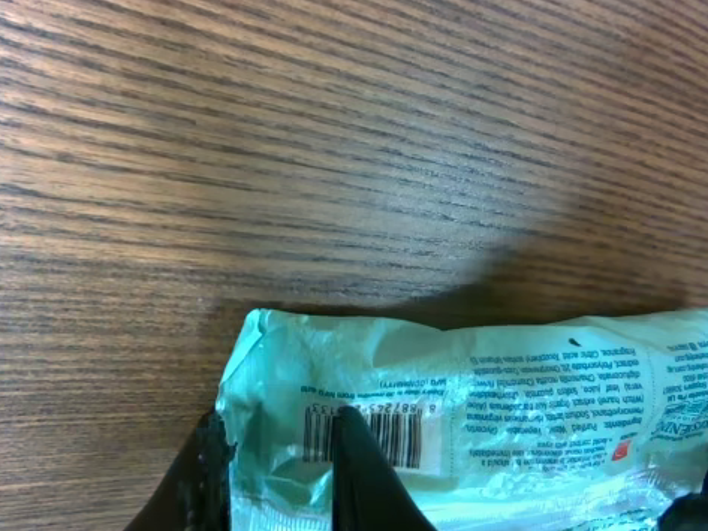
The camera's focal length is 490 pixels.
(1) Follow the gripper's pointing line: does it get within 40 mm of the printed barcode at (404, 436)?
Solution: yep
